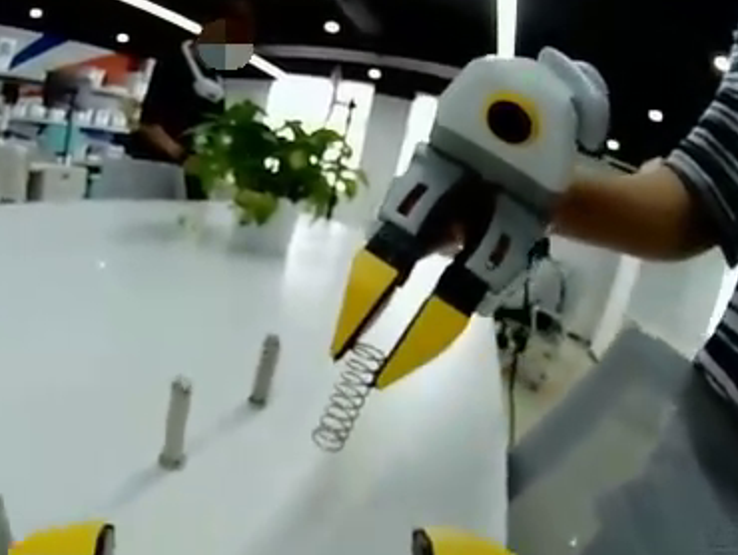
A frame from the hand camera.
[INFO] depth to point x=362, y=478: 10.4 inches.
[INFO] point x=96, y=52 camera distance: 151.6 inches.
[INFO] camera distance difference point x=10, y=212 vs point x=290, y=470: 18.8 inches.
[INFO] measured distance point x=62, y=512 to point x=493, y=218: 10.6 inches.
[INFO] point x=493, y=218 range from camera: 8.4 inches.
